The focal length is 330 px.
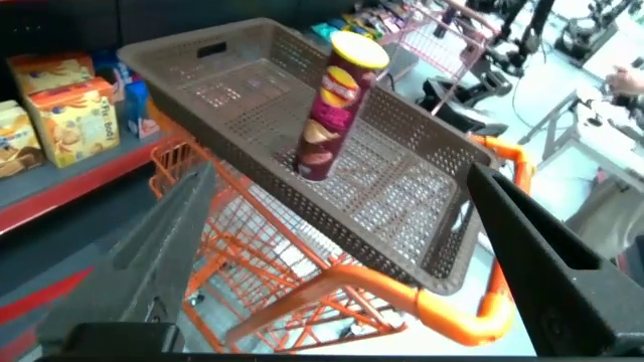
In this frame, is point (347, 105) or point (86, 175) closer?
point (347, 105)

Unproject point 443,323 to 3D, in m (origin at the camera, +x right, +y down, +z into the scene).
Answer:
(0.121, 0.143, 0.322)

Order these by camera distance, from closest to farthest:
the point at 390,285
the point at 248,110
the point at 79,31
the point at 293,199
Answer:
the point at 390,285 < the point at 293,199 < the point at 248,110 < the point at 79,31

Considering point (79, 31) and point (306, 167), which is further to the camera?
point (79, 31)

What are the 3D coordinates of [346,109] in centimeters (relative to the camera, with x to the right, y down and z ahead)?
(3.6, -8.9, 43.1)

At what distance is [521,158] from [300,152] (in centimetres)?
39.9

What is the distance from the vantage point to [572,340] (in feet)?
0.238

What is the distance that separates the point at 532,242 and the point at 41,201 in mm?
824

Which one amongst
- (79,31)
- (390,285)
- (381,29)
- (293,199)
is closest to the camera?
(390,285)

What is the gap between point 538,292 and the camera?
0.084 metres

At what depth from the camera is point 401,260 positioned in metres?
0.369

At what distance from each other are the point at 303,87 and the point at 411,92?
150.5cm

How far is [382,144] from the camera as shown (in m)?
0.634

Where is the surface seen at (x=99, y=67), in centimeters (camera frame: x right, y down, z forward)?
(-50.3, -25.0, 76.1)

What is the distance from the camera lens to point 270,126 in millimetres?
577

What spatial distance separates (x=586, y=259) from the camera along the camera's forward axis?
8.0cm

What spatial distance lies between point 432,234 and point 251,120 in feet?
1.154

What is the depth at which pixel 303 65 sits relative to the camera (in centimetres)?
68.0

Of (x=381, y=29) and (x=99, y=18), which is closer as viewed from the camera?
(x=99, y=18)

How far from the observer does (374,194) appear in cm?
54.0

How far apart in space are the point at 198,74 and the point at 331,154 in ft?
0.989

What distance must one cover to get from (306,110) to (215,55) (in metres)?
0.195

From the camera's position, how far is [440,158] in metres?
0.625
